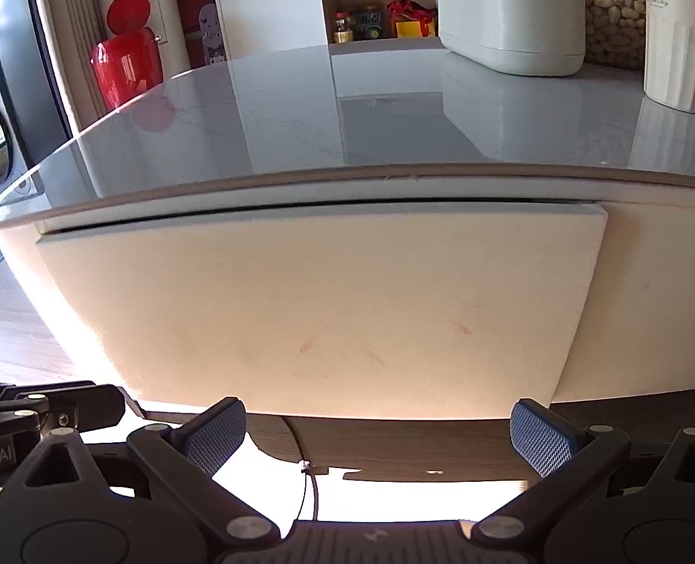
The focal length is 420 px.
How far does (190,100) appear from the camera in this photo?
0.484 meters

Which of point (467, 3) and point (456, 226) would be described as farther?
point (467, 3)

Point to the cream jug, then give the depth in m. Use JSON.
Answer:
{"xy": [679, 43], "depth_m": 0.259}

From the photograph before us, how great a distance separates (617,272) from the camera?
0.256 meters

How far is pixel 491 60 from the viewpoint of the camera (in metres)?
0.391

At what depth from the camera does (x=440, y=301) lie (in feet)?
0.962

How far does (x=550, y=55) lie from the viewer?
35.6cm

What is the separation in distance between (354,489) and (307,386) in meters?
0.180

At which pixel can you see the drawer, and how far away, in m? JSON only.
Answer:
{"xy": [314, 308], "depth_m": 0.313}

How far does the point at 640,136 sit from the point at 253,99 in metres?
0.364

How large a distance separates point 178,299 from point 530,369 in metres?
0.295

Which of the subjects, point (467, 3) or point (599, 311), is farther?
point (467, 3)

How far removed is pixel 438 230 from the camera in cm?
25.6

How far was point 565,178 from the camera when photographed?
8.72 inches

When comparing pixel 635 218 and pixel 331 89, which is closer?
pixel 635 218

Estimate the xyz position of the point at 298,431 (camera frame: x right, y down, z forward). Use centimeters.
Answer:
(-6.6, 19.6, 53.9)

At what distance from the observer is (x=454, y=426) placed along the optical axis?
50.9 centimetres

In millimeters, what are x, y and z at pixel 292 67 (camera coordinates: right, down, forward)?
(-79, -296, 536)

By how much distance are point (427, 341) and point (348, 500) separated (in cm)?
25.8
